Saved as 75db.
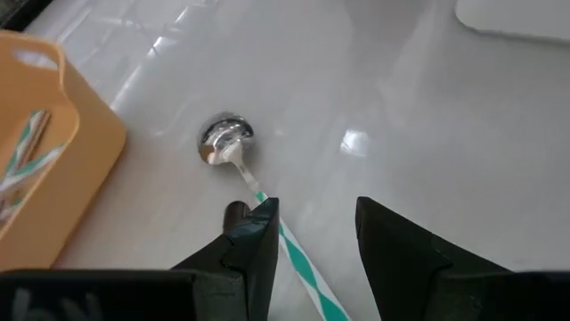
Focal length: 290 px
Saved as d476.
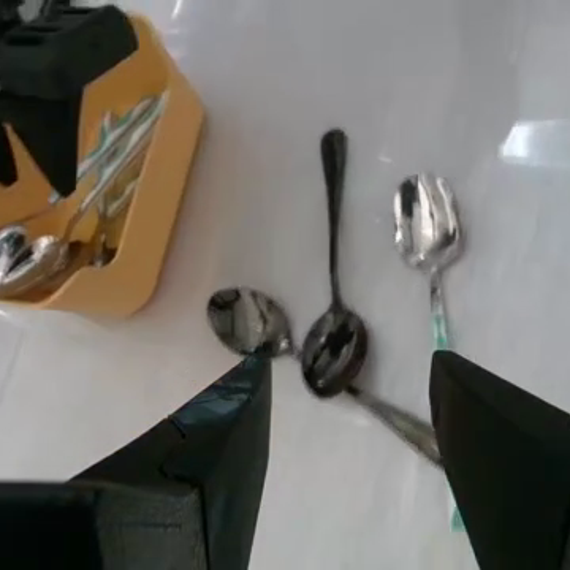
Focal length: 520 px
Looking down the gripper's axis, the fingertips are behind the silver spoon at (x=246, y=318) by nineteen centimetres.
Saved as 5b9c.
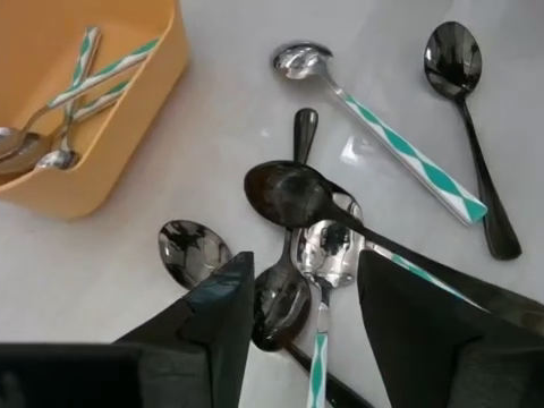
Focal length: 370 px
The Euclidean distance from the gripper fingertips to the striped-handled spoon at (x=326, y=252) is thirteen centimetres.
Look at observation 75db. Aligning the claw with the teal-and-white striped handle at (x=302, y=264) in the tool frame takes zero centimetres left and seven centimetres down.
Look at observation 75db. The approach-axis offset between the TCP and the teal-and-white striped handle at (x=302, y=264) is five centimetres.
